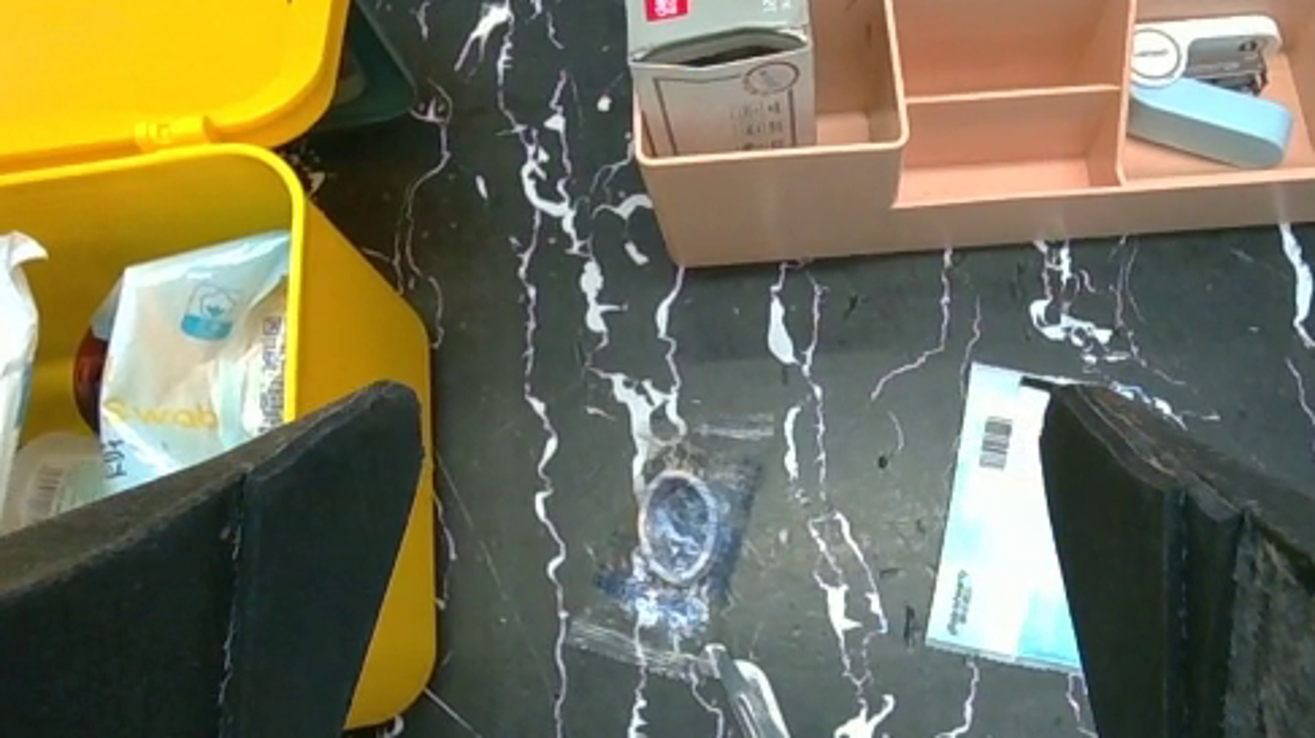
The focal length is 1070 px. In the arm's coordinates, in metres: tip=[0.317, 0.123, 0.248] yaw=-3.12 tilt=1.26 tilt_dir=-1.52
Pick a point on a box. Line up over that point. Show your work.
Box: pixel (721, 55)
Where the gripper would land: (795, 582)
Gap right in the picture ≈ -0.017 m
Gap up in the picture ≈ 0.144 m
Picture right, in the arm's axes = (cos(yaw), sin(yaw)) = (cos(-3.12), sin(-3.12)) = (-1.000, -0.022)
Picture up, in the arm's axes = (-sin(yaw), cos(yaw)) = (0.022, -1.000)
Move = gap right · picture right + gap up · picture up = -0.017 · (-1.000, -0.022) + 0.144 · (0.022, -1.000) = (0.020, -0.144) m
New position = tip + move = (0.317, 0.123) + (0.020, -0.144) = (0.337, -0.021) m
Length of the move = √(0.020² + (-0.144)²) = 0.145 m
Lined up before moving (within 0.02 m)? 0.145 ≥ 0.02, so no
